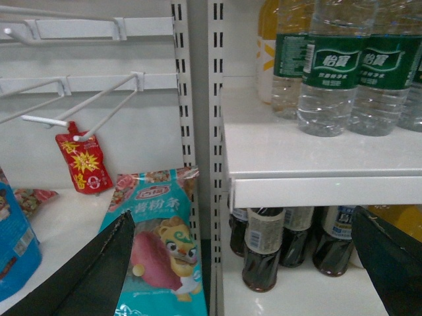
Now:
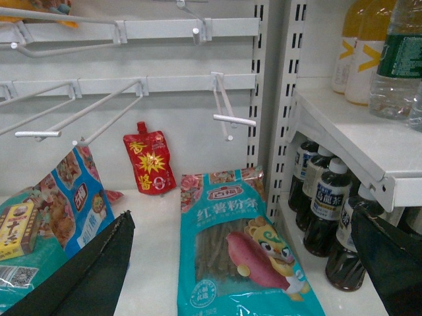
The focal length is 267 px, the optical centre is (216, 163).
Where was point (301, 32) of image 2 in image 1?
[221, 31]
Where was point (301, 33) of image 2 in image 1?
[221, 32]
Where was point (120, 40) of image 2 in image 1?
[34, 39]
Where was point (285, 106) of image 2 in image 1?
[215, 105]
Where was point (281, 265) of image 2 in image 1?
[180, 265]
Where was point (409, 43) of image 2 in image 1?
[289, 43]
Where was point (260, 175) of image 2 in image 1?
[195, 175]
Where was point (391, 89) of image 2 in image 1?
[285, 88]
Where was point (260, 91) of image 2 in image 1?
[189, 90]
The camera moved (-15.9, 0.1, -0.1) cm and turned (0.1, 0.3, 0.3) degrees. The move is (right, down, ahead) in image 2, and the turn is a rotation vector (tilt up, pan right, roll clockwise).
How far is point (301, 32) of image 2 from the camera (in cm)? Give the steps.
Match in image 1: (221, 31)
Lens distortion: small
Corrected for the turn = (221, 31) rotated by (-0.1, -0.3, -0.3) degrees = (219, 32)
Shift in x = 219 - 301 = -82 px
Pixels from centre = 219 - 216 = 3 px
Depth = (focal length · move right - pixels from centre · move ahead) / shift = (267 · (-15.9) - 3 · (-0.1)) / (-82) = (-4245.3 - (-0.3)) / (-82) = -4245 / (-82) = 51.8 cm
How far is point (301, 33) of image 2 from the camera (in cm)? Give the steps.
Match in image 1: (221, 32)
Lens distortion: small
Corrected for the turn = (221, 32) rotated by (-0.1, -0.3, -0.3) degrees = (219, 33)
Shift in x = 219 - 301 = -82 px
Pixels from centre = 219 - 216 = 3 px
Depth = (focal length · move right - pixels from centre · move ahead) / shift = (267 · (-15.9) - 3 · (-0.1)) / (-82) = (-4245.3 - (-0.3)) / (-82) = -4245 / (-82) = 51.8 cm
